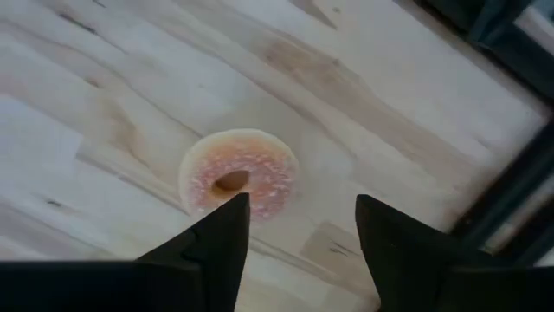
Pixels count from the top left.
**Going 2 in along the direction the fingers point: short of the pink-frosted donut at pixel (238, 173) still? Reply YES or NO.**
YES

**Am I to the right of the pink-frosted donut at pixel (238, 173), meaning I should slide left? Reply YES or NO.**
YES

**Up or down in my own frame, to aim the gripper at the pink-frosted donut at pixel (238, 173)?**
down

